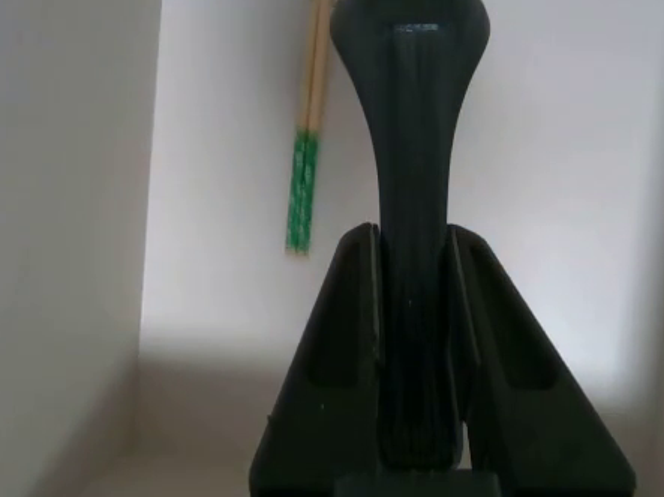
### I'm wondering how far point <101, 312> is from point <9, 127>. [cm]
about 11.3 centimeters

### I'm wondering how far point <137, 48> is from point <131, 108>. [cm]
about 3.2 centimeters

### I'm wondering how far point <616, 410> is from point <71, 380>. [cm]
about 31.3 centimeters

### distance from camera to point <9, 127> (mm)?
about 191 millimeters

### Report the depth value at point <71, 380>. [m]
about 0.250 meters

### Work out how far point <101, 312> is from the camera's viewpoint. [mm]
about 272 millimeters

